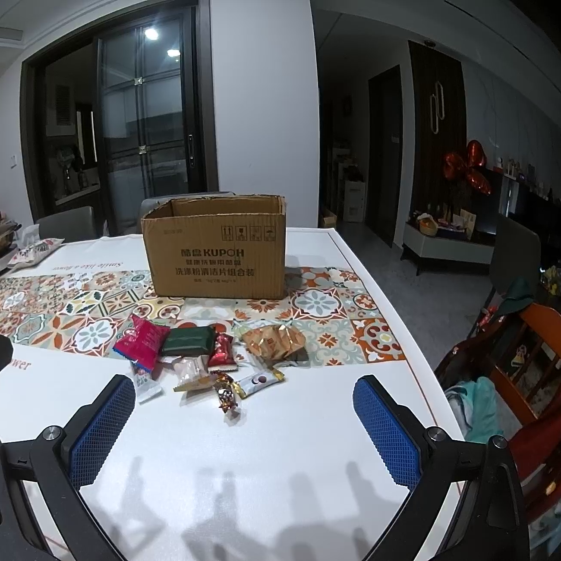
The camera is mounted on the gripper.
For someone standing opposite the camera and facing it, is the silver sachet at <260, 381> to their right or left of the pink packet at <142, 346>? left
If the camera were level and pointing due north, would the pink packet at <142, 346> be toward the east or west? west
